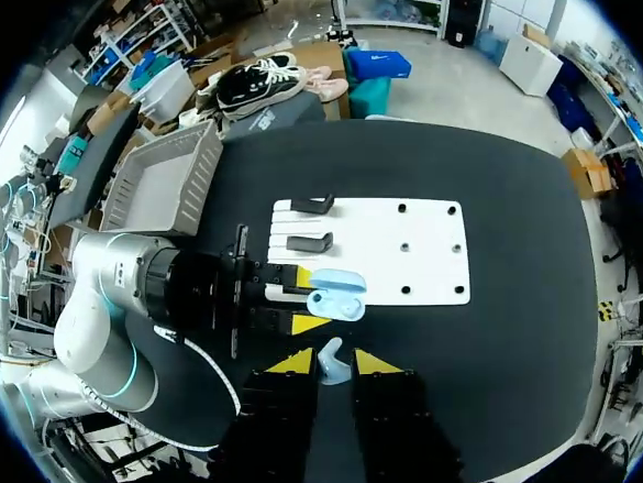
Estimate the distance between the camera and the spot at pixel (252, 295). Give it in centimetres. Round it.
About 34 cm.
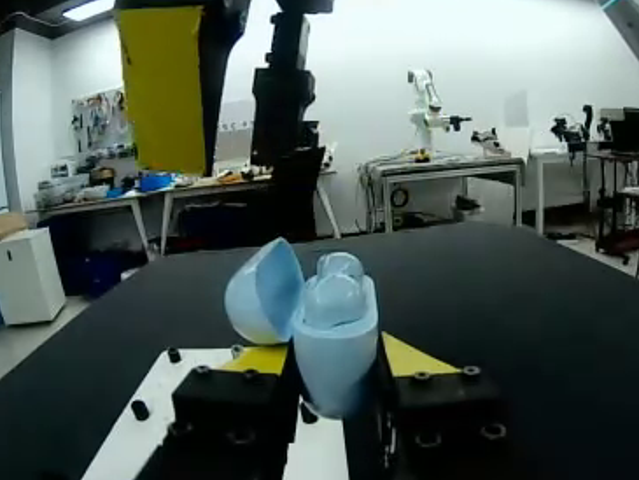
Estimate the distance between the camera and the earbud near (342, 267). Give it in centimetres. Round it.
About 12 cm.
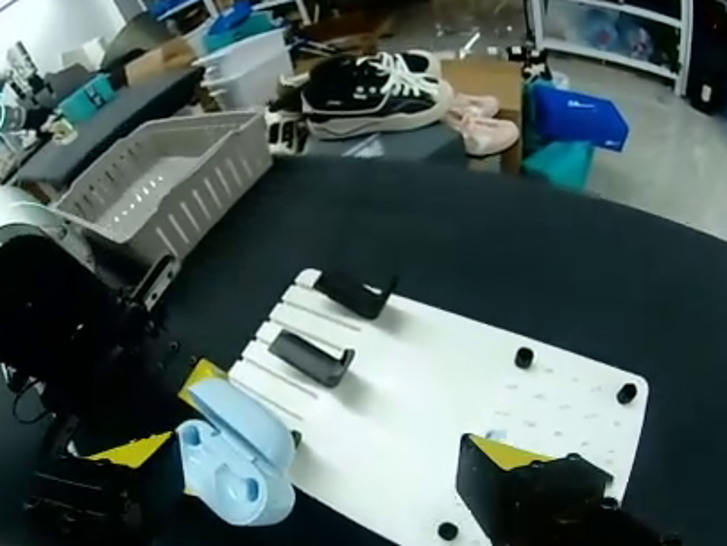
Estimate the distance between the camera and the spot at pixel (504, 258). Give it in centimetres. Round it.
About 31 cm.
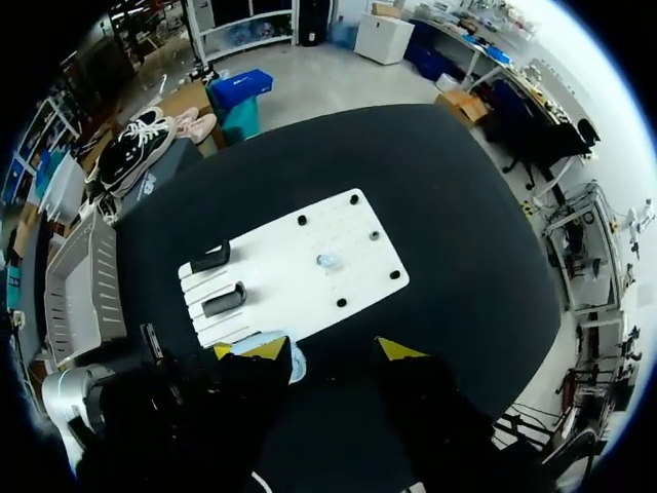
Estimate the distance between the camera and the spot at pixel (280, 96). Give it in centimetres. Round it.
About 138 cm.
